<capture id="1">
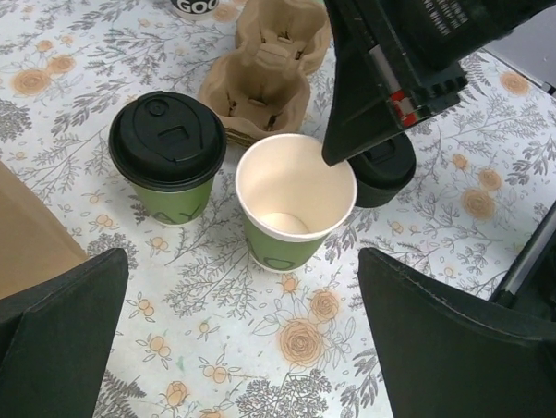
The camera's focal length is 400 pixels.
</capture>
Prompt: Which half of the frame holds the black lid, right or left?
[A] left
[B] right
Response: A

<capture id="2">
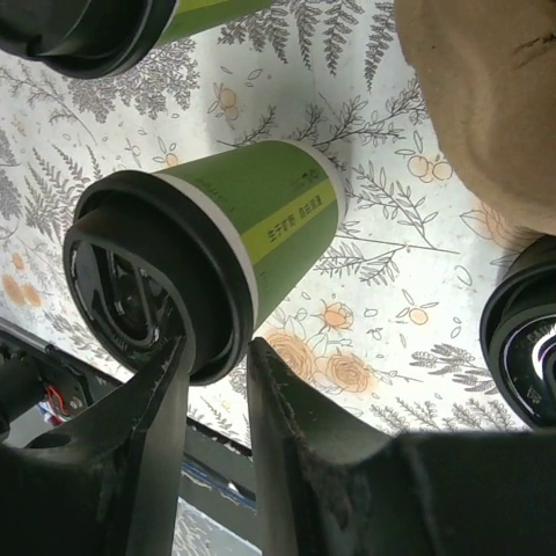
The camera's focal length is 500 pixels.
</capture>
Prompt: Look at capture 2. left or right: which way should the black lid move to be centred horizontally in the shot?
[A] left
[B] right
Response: B

